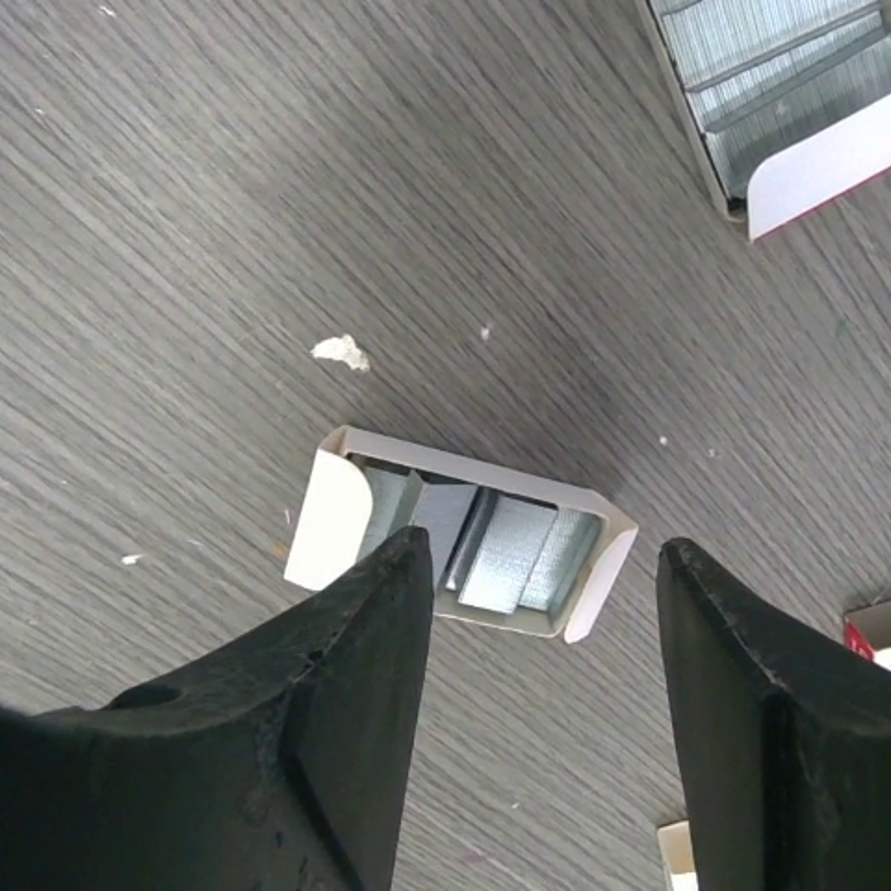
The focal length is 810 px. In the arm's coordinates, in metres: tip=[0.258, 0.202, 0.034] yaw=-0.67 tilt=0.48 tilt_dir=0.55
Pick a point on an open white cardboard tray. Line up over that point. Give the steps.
Open white cardboard tray: pixel (320, 520)
Spot straight below the gripper: (534, 527)
Offset right in the picture: about -0.040 m
Offset up in the picture: about 0.007 m
Picture right, in the arm's axes = (cos(yaw), sin(yaw)) = (cos(-0.67), sin(-0.67)) = (0.784, -0.621)
Picture up, in the arm's axes = (-sin(yaw), cos(yaw)) = (0.621, 0.784)
Move = offset right * picture right + offset up * picture up = -0.040 * (0.784, -0.621) + 0.007 * (0.621, 0.784) = (-0.027, 0.030) m
Target = tip + move = (0.258, 0.202) + (-0.027, 0.030) = (0.231, 0.232) m
Length of the move = sqrt((-0.027)^2 + 0.030^2) = 0.040 m
Lined up before moving (within 0.02 m)? 0.040 >= 0.02, so no
